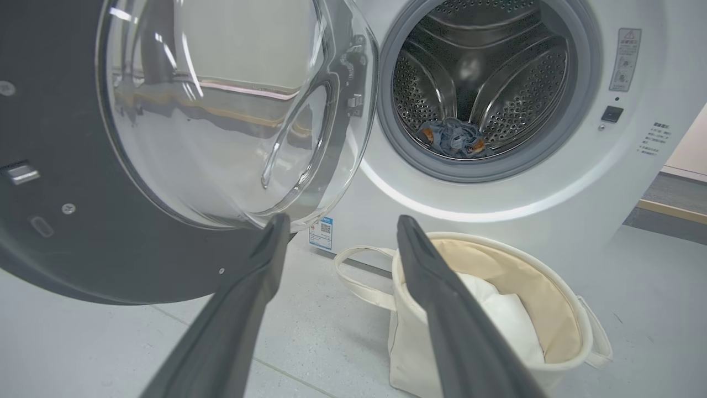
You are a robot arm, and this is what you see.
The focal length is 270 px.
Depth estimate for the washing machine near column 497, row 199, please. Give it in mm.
518 mm
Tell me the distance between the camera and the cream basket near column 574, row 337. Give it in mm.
389 mm
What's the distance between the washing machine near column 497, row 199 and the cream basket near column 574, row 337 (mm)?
246 mm
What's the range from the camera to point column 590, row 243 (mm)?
474 mm
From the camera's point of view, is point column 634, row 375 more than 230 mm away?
Yes
